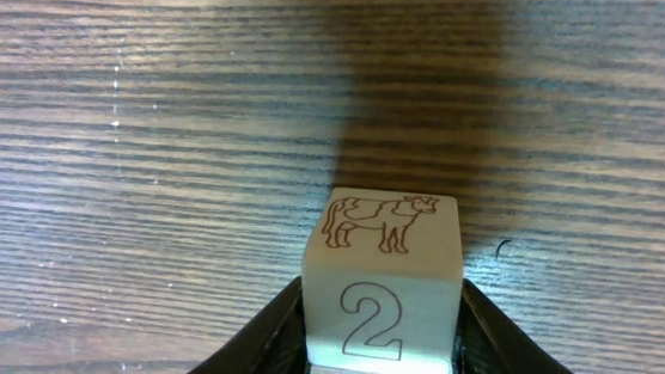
(1) Hey, is the block at pixel (384,249) within 2.5 inches of your fingertips right now?
Solution: Yes
